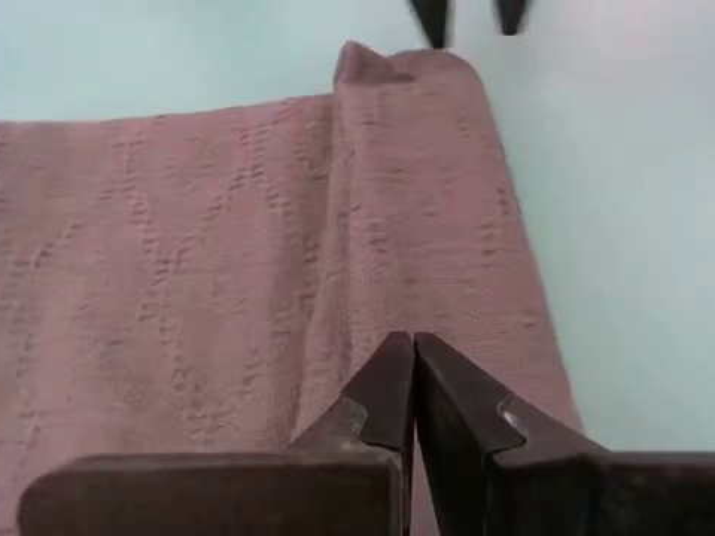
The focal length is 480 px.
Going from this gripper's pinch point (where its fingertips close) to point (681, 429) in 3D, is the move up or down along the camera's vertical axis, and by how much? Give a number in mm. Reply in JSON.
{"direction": "down", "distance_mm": 36}

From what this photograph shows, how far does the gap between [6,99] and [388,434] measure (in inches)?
16.11

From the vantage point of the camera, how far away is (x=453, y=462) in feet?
0.24

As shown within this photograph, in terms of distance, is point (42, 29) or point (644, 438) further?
point (42, 29)

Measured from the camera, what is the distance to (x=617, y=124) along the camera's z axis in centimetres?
24.9

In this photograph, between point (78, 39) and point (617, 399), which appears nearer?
point (617, 399)

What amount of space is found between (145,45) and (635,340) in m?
0.38

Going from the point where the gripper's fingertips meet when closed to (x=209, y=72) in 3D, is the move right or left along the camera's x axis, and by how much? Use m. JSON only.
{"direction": "left", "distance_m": 0.113}

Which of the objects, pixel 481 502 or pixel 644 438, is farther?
pixel 644 438

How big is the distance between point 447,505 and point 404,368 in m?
0.02

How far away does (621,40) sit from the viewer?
28.8 centimetres

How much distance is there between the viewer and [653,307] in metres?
0.19

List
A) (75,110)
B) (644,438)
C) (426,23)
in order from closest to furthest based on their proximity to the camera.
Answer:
(644,438) < (426,23) < (75,110)

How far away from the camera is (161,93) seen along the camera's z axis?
1.065 ft

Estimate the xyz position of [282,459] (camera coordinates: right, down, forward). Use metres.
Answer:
(-0.006, 0.014, 0.036)

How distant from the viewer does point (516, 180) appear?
237 mm

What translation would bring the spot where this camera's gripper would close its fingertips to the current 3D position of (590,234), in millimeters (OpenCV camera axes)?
(92, -35, 104)

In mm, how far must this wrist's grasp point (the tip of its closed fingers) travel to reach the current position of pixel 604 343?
113

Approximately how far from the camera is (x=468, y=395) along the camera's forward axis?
7.3cm

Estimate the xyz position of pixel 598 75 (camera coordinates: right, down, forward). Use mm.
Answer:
(139, -111, 274)

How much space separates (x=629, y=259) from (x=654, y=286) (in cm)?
1.5

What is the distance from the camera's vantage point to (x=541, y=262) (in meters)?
0.21

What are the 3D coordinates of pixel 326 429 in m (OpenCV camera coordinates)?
(-0.004, 0.021, 0.063)

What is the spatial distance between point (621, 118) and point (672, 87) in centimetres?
3.8

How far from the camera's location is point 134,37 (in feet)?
1.22

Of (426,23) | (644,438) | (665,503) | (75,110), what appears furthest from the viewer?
(75,110)

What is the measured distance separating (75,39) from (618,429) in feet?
1.48
